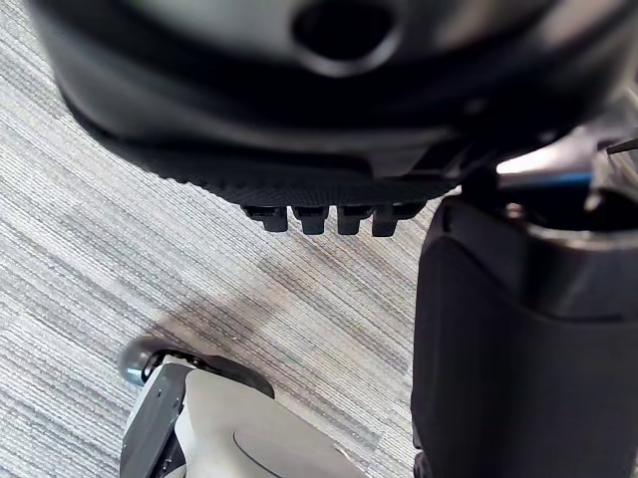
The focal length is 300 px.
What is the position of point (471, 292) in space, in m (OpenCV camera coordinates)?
(0.027, 0.007, 0.057)

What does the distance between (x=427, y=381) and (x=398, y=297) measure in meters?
0.449

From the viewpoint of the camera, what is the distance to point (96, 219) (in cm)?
37.4

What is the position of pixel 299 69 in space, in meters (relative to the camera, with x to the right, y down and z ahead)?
(-0.005, -0.027, 0.043)

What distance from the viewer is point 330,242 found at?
474 mm

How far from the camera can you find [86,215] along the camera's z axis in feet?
1.217

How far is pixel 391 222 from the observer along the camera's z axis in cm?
11.8

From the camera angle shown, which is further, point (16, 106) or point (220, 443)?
point (16, 106)

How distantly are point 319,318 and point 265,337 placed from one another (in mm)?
82

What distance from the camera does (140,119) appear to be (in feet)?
0.159

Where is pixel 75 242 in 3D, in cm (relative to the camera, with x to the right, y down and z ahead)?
(-31.7, -1.6, 36.4)

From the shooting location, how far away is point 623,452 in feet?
0.246

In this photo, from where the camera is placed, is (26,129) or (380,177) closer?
(380,177)

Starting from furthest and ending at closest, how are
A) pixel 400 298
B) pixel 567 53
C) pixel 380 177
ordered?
pixel 400 298, pixel 380 177, pixel 567 53

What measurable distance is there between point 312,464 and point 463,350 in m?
0.138

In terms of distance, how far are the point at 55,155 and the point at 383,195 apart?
48.1cm

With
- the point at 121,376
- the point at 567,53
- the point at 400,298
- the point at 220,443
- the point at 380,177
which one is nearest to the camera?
the point at 567,53

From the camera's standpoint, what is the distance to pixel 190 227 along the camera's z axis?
40.7cm

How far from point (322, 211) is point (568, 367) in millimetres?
87

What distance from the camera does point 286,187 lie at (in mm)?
68

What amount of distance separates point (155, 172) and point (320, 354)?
0.408 metres

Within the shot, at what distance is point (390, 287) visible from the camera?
49.8 centimetres

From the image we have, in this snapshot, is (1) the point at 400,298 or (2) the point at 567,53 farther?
(1) the point at 400,298
